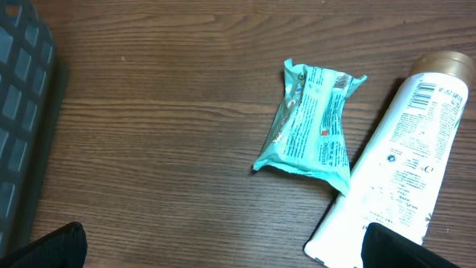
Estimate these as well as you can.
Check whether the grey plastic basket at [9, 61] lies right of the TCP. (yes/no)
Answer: No.
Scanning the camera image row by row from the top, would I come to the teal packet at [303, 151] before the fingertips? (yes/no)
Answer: Yes.
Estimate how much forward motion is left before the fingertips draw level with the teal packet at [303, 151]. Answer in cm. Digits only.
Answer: 12.4
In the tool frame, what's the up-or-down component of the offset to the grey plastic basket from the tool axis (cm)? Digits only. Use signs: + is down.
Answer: -4.3
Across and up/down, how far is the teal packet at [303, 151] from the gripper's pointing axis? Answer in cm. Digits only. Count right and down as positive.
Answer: 7.0, 2.8
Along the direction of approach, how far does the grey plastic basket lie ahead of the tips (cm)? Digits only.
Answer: 13.5
